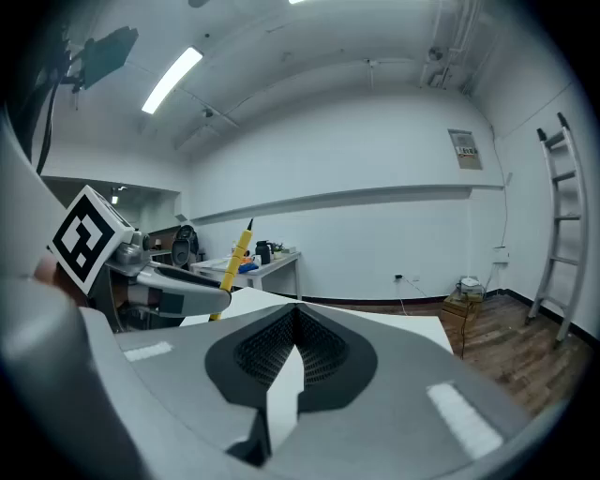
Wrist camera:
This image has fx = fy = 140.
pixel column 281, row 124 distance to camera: 1.86 metres
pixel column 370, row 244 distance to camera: 1.59 metres
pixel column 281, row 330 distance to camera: 0.08 metres
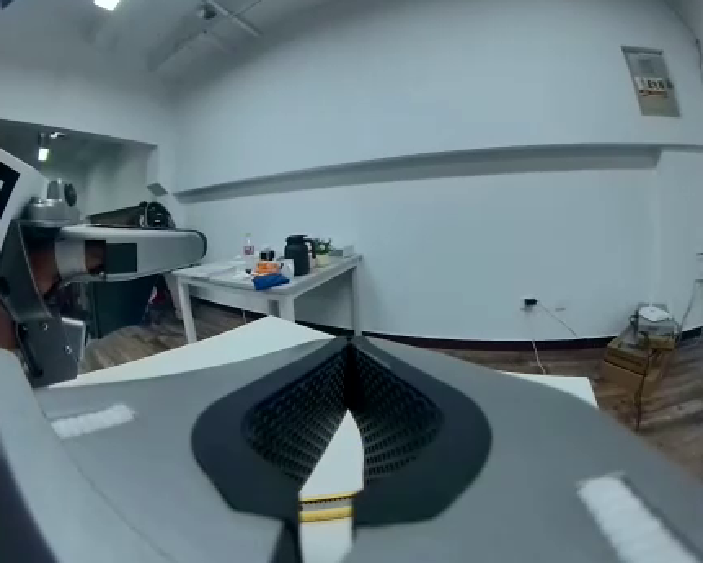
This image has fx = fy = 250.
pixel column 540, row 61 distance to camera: 0.96 metres
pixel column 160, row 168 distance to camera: 2.56 metres
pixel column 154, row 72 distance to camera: 2.12 metres
